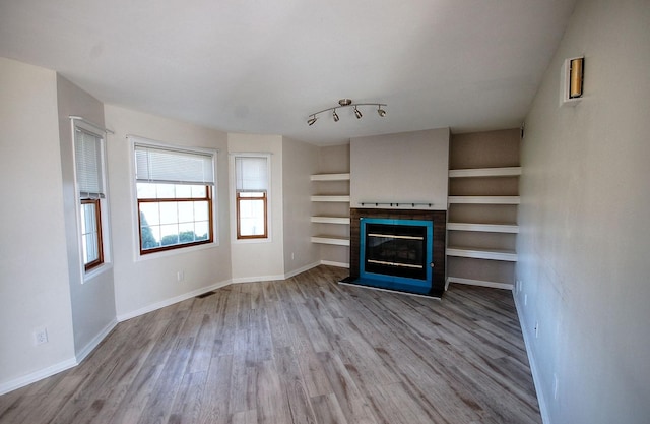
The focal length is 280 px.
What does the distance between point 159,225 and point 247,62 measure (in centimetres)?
275

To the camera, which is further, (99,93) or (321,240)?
(321,240)

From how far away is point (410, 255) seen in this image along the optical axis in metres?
4.73

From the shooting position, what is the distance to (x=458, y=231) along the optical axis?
4.99 meters

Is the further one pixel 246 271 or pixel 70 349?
pixel 246 271

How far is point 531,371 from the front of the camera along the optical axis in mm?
2439

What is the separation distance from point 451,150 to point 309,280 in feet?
11.1

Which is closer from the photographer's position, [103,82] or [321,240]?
[103,82]

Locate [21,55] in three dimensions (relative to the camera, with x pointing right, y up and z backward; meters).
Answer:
(-2.33, 1.20, -2.17)

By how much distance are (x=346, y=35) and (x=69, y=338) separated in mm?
3471

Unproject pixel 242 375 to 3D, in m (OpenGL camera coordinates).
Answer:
(-0.72, -1.41, -2.44)

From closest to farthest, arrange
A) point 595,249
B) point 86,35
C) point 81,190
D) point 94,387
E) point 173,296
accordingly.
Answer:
point 595,249 → point 86,35 → point 94,387 → point 81,190 → point 173,296

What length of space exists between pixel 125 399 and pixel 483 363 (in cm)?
301

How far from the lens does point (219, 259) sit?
4699 millimetres

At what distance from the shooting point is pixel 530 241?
2.87 m

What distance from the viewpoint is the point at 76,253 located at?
2.70m

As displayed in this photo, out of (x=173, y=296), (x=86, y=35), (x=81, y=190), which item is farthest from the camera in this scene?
(x=173, y=296)

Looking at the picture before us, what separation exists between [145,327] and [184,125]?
272 cm

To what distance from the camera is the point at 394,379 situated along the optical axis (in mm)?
2375

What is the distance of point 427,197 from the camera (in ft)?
14.9

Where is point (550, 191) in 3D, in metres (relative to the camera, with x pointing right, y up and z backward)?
(1.63, 0.15, -2.04)

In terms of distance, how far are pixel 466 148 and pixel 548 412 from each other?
391 centimetres

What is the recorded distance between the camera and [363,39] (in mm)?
1936
